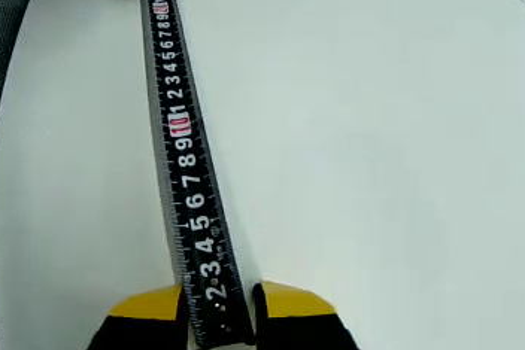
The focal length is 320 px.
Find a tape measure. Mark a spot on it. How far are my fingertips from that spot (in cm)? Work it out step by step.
Where the fingertips would meet: at (233, 281), depth ≈ 12.5 cm
Tape measure: at (197, 231), depth ≈ 13.3 cm
Forward = object depth − fingertip depth = 13.3 − 12.5 = 0.8 cm
Right of the fingertips ≈ -1.5 cm
Down from the fingertips ≈ -2.1 cm
Distance = √(forward² + right² + down²) = √(0.8² + (-1.5)² + (-2.1)²) = 2.7 cm
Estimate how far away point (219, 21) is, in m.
0.207
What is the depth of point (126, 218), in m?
0.145
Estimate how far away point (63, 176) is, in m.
0.157
